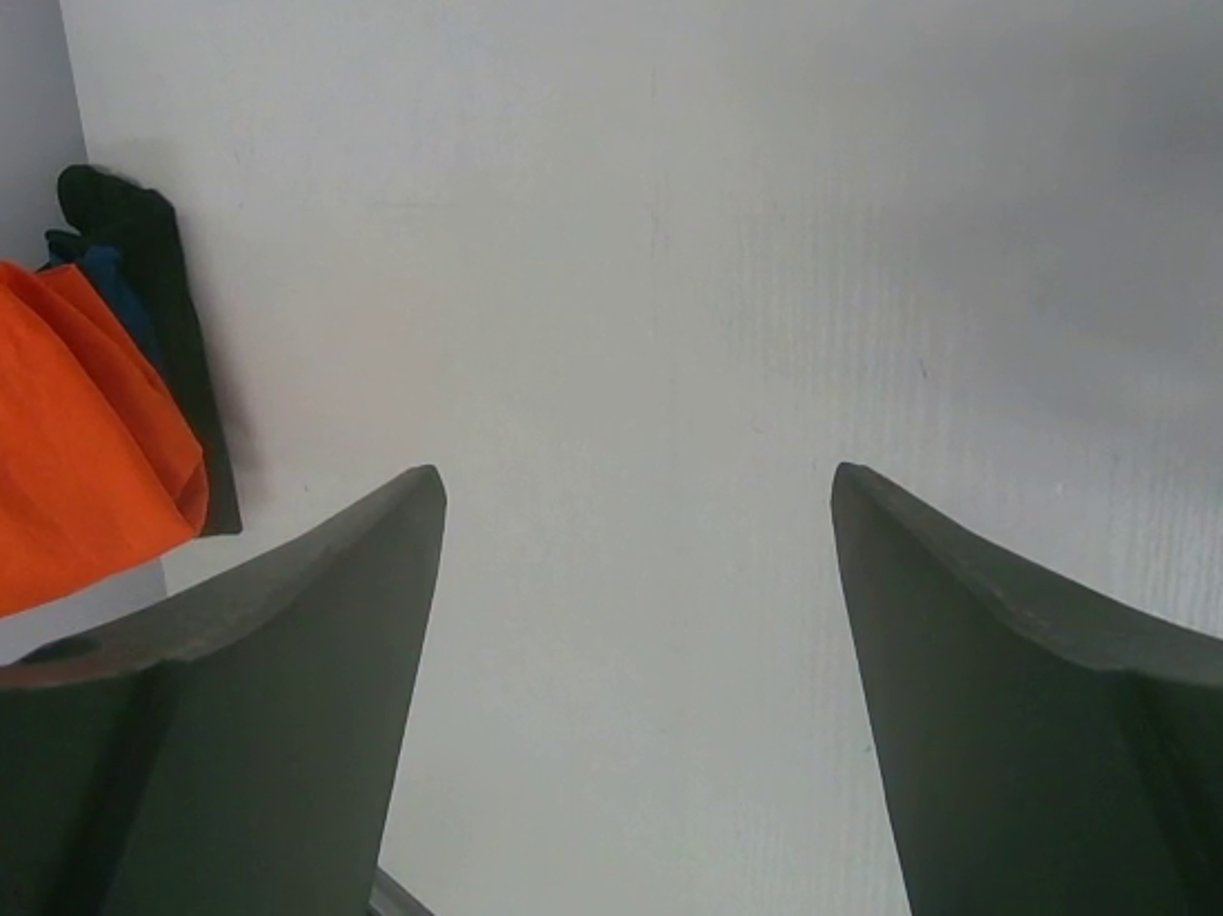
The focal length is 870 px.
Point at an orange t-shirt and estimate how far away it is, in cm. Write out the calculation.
Location: (65, 474)
Edges: (65, 267), (65, 594)
Size in the image = 594 - 267 = 327 px
Actual size ≈ 20.3 cm
Depth = focal length × actual size / size in the image = 870 × 20.3 / 327 = 54.0 cm
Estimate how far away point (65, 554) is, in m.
0.524
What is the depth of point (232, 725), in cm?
7.5
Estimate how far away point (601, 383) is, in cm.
36.1
